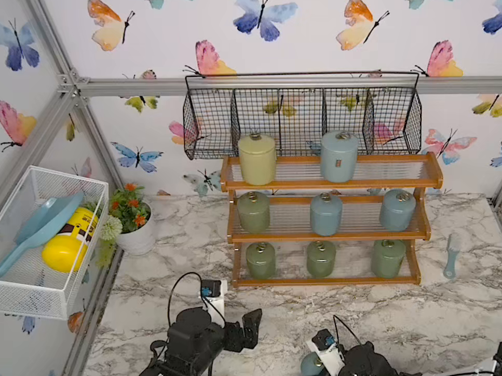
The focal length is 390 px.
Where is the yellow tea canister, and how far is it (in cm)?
(258, 151), 80.9 cm
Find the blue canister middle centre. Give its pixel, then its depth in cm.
(326, 208), 91.4 cm
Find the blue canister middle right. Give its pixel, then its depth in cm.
(396, 208), 91.6 cm
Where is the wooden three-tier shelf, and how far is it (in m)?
(304, 219), 0.961 m
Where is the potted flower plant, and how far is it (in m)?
(129, 225), 1.033 m
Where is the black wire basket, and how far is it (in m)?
(383, 110), 0.990 m
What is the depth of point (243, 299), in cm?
101.9
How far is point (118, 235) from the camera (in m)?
0.988
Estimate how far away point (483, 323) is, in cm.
97.4
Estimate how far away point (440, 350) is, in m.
0.926
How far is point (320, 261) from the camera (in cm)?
99.2
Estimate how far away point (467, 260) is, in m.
1.098
